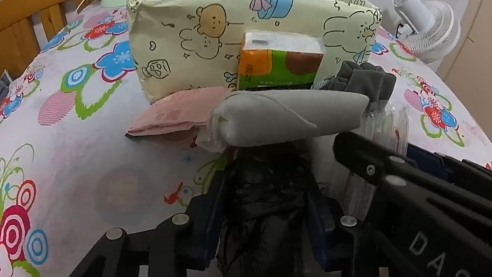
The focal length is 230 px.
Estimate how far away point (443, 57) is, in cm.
56.7
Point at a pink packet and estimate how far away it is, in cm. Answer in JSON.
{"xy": [172, 115], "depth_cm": 13.0}
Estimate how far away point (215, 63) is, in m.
0.162
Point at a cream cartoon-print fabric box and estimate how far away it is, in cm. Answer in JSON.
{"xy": [245, 34], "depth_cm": 13.9}
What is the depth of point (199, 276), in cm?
9.9
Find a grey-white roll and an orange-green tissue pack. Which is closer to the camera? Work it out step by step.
Grey-white roll: pixel (289, 115), depth ≈ 8.7 cm
Orange-green tissue pack: pixel (278, 64), depth ≈ 13.6 cm
Comparison: 8.7 < 13.6
Answer: grey-white roll
